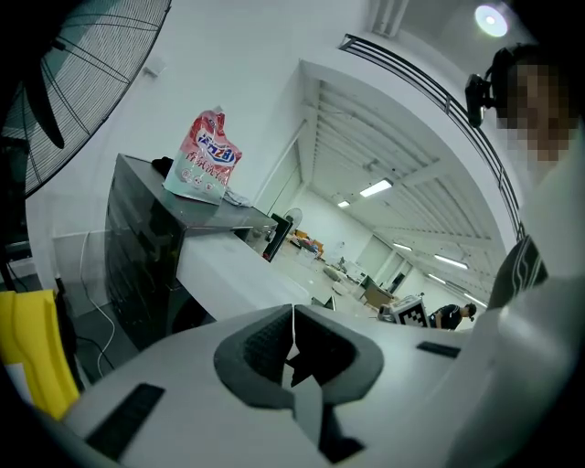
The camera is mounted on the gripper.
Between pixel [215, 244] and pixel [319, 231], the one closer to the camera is pixel [215, 244].
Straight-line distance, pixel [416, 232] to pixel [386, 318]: 4.82m.
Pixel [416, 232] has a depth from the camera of 3.39m.
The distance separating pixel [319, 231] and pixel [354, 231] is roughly 1.48m.
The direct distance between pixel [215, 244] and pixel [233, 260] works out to 0.05m.
